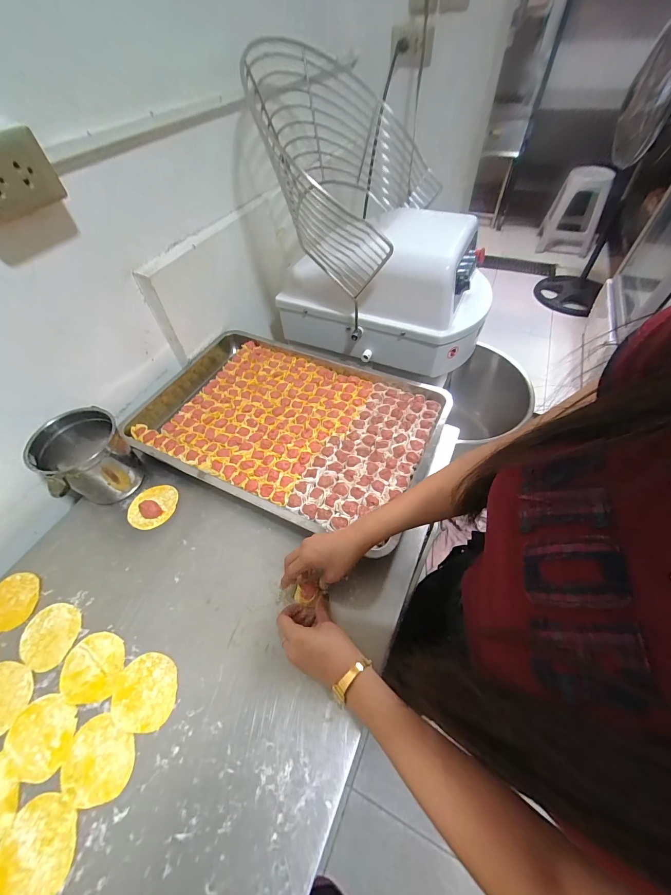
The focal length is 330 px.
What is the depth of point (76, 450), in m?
0.54
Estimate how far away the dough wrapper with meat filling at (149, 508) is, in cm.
60.0
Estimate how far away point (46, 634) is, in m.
0.48
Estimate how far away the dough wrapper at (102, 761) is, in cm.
39.8
